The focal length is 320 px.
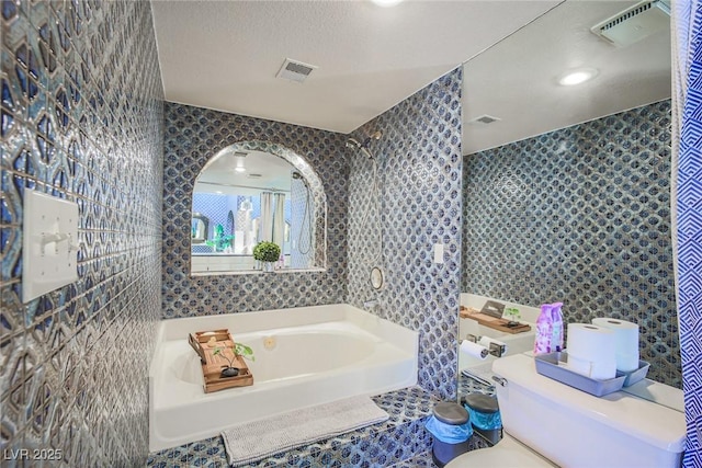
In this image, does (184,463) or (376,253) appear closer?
(184,463)

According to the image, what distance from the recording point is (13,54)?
1.20ft

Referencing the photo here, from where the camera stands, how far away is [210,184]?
16.9 feet

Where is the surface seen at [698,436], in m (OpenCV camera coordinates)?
(0.94, 0.55, 0.86)

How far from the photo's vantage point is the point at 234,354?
2117 millimetres

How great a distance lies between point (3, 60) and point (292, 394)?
1885 mm

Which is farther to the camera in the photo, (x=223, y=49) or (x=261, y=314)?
(x=261, y=314)

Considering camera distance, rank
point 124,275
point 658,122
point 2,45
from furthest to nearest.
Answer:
point 658,122 → point 124,275 → point 2,45

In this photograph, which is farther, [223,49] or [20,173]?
[223,49]

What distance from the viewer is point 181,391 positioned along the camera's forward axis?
1762 mm

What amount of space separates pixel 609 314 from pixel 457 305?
0.81 metres

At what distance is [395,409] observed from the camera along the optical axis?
1.96 metres

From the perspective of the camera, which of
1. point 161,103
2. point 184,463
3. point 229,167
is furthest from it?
point 229,167

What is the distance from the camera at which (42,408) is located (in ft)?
1.42

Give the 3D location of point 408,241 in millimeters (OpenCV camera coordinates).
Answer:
(441, 59, 2436)

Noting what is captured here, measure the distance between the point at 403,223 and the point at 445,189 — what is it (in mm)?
507

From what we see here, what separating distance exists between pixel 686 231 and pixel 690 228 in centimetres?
2

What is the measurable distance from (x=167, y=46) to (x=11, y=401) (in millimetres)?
2040

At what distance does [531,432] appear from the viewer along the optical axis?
4.49 ft

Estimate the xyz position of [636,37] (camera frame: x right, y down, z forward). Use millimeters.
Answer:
(1157, -795, 1288)

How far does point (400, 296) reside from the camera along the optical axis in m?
2.51

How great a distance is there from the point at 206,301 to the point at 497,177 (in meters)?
2.46

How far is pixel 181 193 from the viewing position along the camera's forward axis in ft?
8.68
